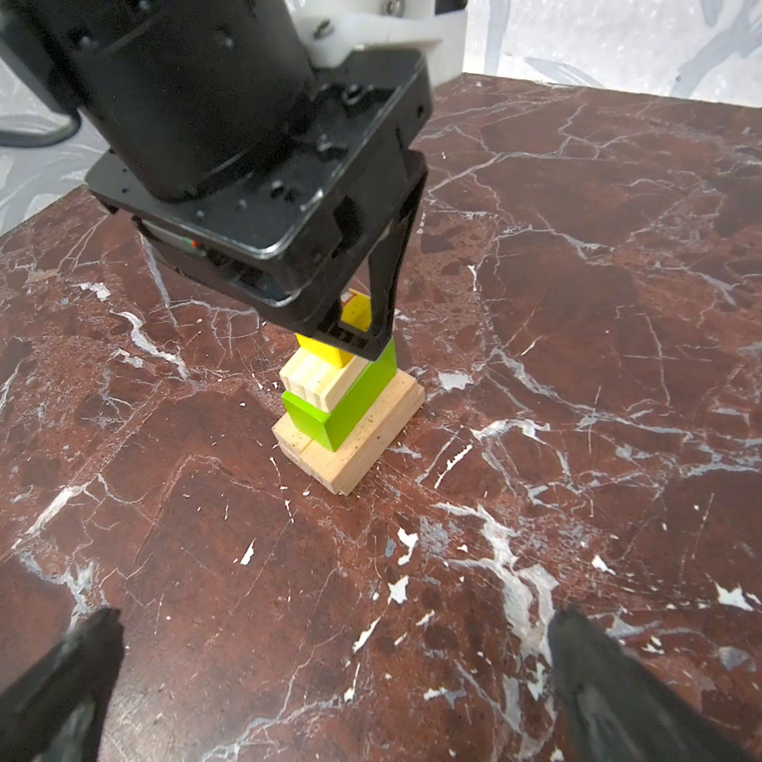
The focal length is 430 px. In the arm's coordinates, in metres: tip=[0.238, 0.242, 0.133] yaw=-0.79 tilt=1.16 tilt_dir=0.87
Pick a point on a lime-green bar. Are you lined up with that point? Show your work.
Lime-green bar: at (347, 405)
Where the gripper would land if it went straight down: (385, 692)
Gap right in the image ≈ -0.003 m
Gap up in the image ≈ 0.110 m
Image right, in the arm's axes = (cos(yaw), sin(yaw)) = (cos(-0.79), sin(-0.79)) = (0.704, -0.710)
Image up, in the arm's axes = (-sin(yaw), cos(yaw)) = (0.710, 0.704)
Move = gap right × image right + gap up × image up = -0.003 × (0.704, -0.710) + 0.110 × (0.710, 0.704) = (0.076, 0.080) m
New position = tip + move = (0.238, 0.242) + (0.076, 0.080) = (0.314, 0.322) m
Length of the move = √(0.076² + 0.080²) = 0.110 m
Lined up (within 0.02 m)? 0.110 ≥ 0.02, so no
